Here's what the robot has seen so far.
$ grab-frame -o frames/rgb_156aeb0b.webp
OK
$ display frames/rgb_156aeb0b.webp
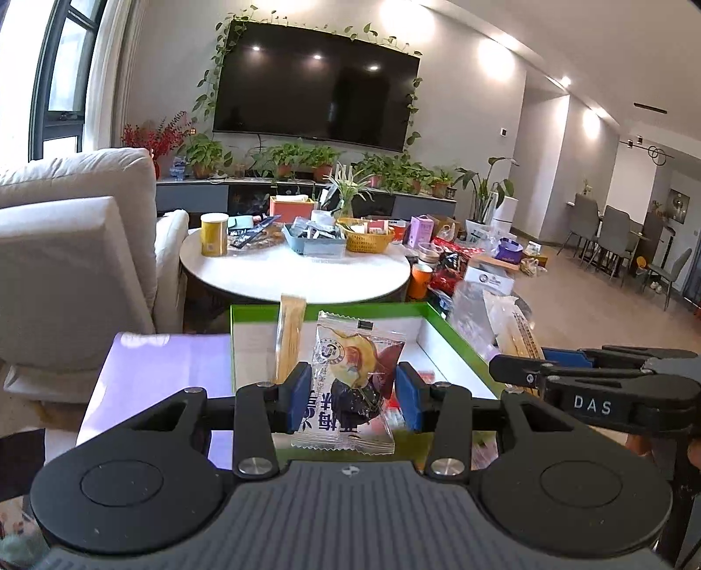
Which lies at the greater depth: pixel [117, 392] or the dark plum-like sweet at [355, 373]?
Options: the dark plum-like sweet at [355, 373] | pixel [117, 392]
pixel [117, 392]
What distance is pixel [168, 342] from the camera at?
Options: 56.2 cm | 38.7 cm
38.7 cm
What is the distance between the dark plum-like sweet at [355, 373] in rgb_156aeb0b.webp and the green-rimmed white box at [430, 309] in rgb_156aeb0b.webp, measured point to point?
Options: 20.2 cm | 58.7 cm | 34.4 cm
34.4 cm
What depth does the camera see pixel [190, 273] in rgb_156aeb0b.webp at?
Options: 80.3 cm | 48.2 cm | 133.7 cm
80.3 cm
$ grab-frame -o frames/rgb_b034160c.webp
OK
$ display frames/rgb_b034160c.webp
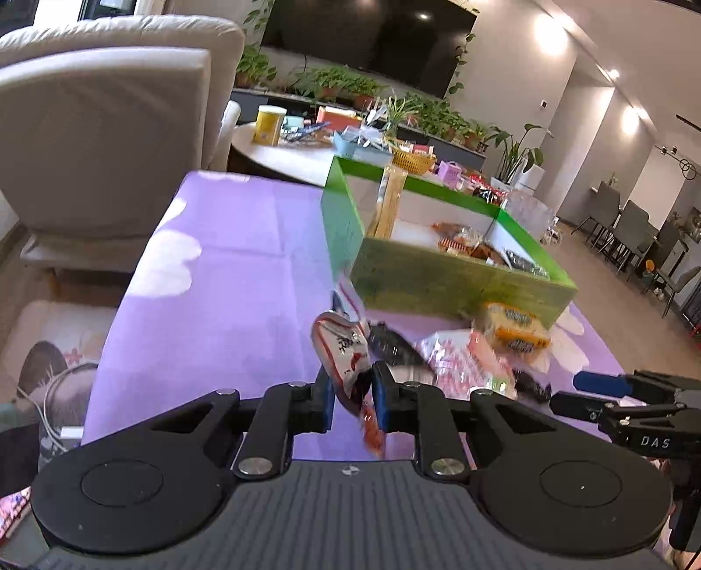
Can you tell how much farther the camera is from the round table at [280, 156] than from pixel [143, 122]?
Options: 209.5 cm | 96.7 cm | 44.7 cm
44.7 cm
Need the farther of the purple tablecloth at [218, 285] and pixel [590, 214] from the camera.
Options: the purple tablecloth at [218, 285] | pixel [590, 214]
pixel [590, 214]
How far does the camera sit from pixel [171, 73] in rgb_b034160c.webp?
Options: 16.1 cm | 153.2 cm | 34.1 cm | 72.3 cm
34.1 cm
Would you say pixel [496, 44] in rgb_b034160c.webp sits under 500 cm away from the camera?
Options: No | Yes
Yes
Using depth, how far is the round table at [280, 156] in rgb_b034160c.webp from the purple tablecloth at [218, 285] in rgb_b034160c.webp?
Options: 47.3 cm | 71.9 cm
71.9 cm
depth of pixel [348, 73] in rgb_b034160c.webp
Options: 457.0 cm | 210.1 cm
210.1 cm
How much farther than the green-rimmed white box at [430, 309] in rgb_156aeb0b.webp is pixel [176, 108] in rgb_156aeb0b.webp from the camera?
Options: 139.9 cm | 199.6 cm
139.9 cm
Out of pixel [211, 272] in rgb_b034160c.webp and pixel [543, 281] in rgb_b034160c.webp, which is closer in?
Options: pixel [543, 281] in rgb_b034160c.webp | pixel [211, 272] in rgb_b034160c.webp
pixel [211, 272] in rgb_b034160c.webp
